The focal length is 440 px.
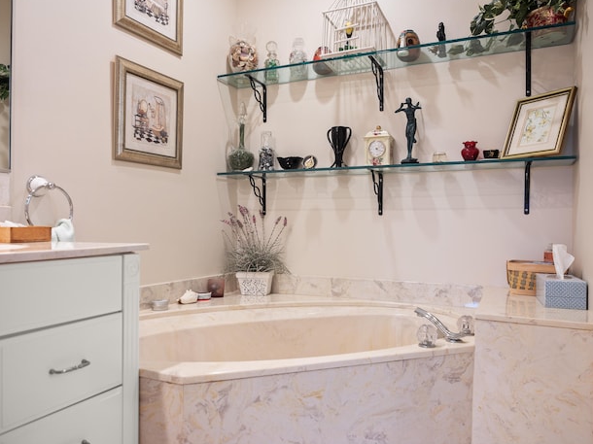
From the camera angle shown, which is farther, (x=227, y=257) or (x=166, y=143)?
(x=227, y=257)

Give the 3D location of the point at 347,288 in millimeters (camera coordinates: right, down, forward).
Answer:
(282, 365, 2450)

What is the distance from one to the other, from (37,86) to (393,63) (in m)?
1.66

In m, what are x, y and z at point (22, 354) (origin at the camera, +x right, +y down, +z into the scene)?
(-0.63, 0.31, 1.03)

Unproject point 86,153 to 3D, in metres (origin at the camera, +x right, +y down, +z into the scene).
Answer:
(-0.86, -0.28, 1.82)

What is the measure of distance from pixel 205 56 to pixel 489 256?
73.3 inches

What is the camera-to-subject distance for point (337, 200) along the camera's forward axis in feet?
8.21

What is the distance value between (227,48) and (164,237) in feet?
4.09

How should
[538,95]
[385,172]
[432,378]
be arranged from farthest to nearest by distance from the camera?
[385,172] > [538,95] > [432,378]

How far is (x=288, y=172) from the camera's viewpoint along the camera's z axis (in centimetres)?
249

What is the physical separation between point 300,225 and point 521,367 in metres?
1.45

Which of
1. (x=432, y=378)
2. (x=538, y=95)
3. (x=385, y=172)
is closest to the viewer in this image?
(x=432, y=378)

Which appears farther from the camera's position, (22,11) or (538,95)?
(538,95)

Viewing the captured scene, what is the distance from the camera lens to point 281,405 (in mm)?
1392

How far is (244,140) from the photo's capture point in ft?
8.91

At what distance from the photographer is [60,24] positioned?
1718mm

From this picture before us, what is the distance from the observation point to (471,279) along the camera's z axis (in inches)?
86.4

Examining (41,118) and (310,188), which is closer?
(41,118)

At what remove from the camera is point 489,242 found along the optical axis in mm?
2164

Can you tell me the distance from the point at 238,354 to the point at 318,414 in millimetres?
724

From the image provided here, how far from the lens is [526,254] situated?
210 cm

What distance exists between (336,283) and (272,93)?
120cm

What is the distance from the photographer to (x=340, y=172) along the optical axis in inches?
97.4
